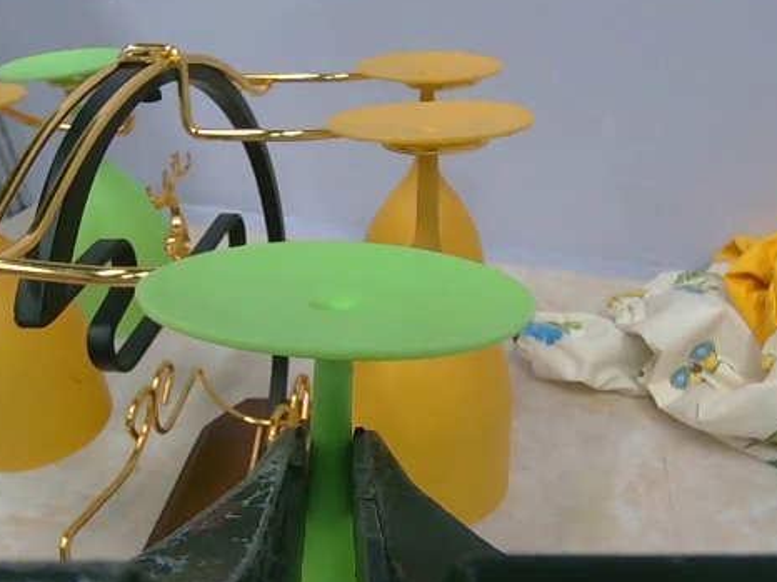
Is the cloth at pixel (757, 346) beyond where the jaws end up after a 11 cm advance along their pointing direction?
Answer: Yep
From the jaws, how far left or right is the cloth at pixel (757, 346)? Use a full sentence.
Answer: Relative to the jaws, the side-to-side position of the cloth at pixel (757, 346) is 28.2 cm right.
